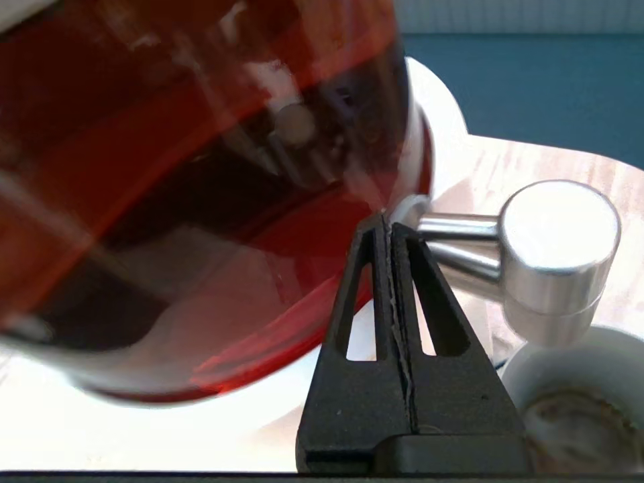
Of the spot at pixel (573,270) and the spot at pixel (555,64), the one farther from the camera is the spot at pixel (555,64).
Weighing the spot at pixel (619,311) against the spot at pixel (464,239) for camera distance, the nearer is the spot at pixel (464,239).
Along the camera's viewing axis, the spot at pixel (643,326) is 32.5 cm out.
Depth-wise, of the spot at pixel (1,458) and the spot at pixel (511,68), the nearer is the spot at pixel (1,458).
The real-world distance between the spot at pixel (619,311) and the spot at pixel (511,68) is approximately 85.0 cm.
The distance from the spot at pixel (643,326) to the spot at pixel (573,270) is 29.9 cm.
